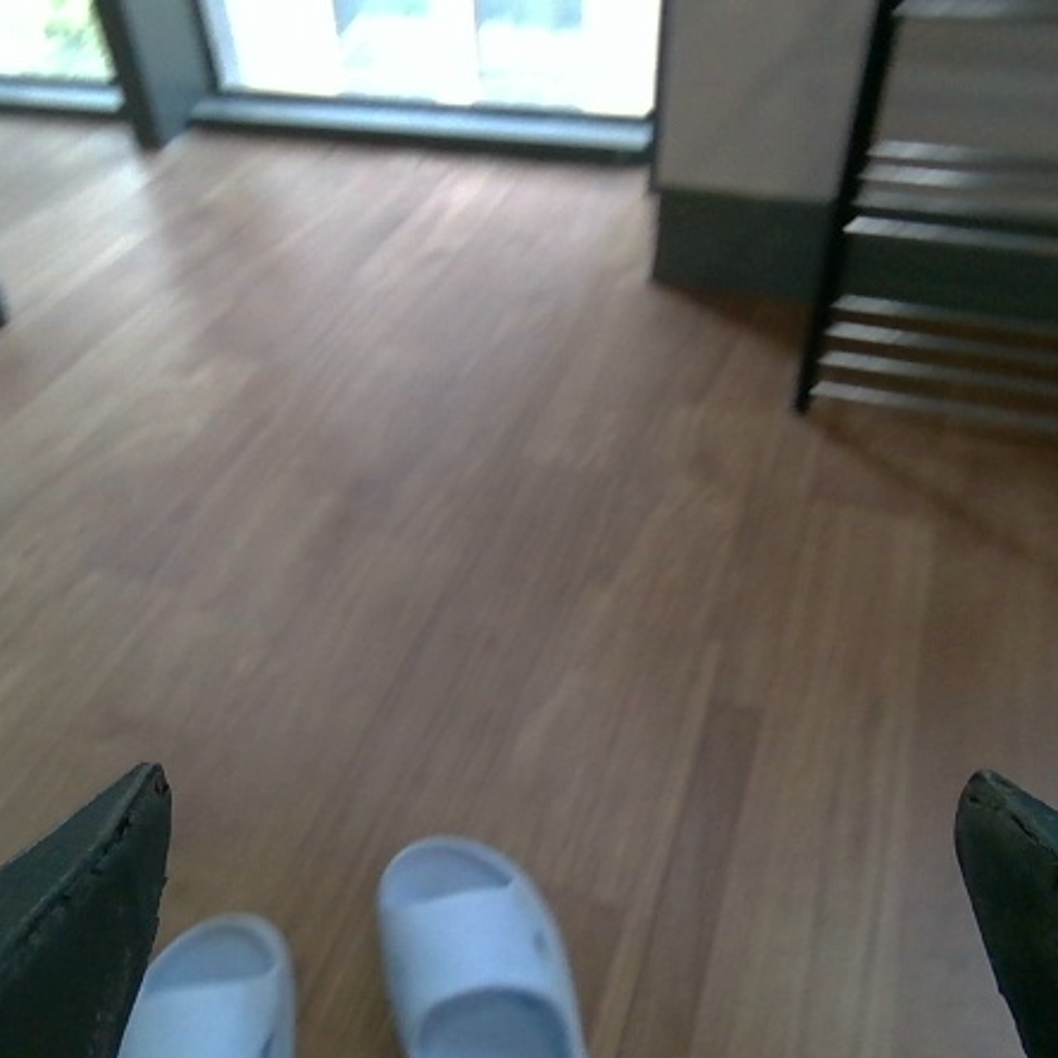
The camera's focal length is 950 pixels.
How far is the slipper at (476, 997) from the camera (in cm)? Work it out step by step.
Physical size ≈ 9.8 cm
Endpoints: (396, 1014), (571, 979)
Size in pixels = √((571 - 396)² + (1014 - 979)²) = 178 px
Depth = focal length × physical size / size in pixels = 950 × 9.8 / 178 = 52.3 cm
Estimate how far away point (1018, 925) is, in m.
0.088
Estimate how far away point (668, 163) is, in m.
1.043
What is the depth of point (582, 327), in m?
1.093
